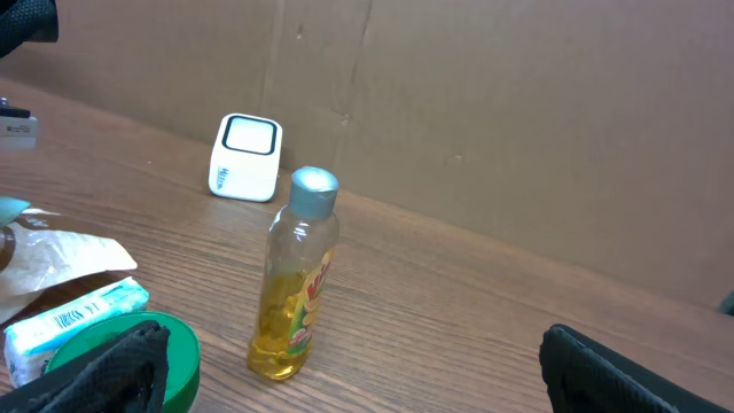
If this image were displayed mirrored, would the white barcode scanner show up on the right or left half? right
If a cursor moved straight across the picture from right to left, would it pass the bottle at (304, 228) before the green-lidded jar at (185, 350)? yes
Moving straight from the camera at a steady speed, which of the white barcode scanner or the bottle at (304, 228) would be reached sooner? the bottle
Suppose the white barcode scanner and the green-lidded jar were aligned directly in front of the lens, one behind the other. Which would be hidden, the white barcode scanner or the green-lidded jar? the white barcode scanner
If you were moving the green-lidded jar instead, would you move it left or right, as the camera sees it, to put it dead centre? right
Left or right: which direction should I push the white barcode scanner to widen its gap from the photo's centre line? left
